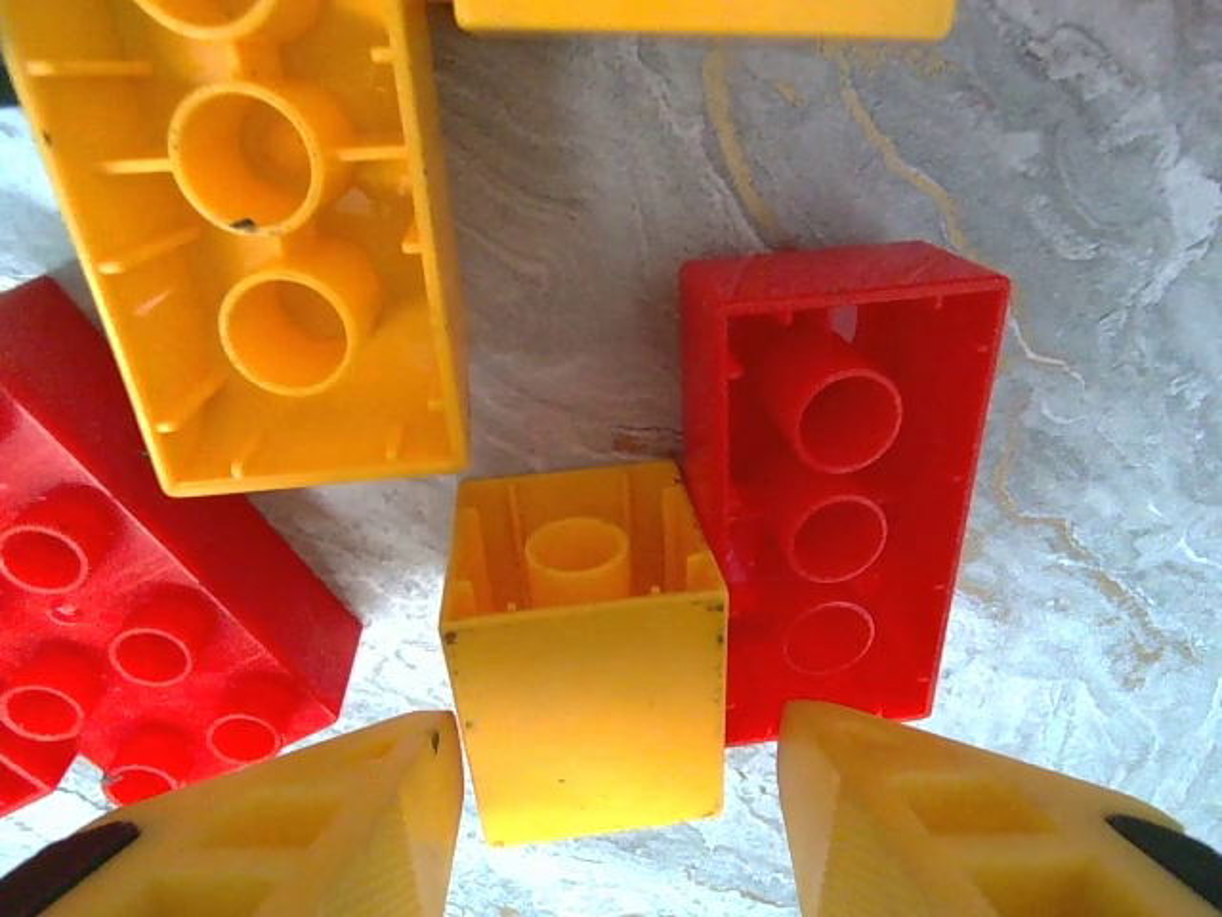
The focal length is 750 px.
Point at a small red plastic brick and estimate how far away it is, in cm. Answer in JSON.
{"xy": [176, 644], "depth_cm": 8.9}
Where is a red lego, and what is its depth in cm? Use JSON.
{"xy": [842, 363], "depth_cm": 8.2}
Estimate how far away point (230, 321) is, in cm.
7.2
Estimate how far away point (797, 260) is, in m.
0.091
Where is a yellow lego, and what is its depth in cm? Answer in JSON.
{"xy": [583, 606], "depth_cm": 8.4}
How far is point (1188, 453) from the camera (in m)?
0.120
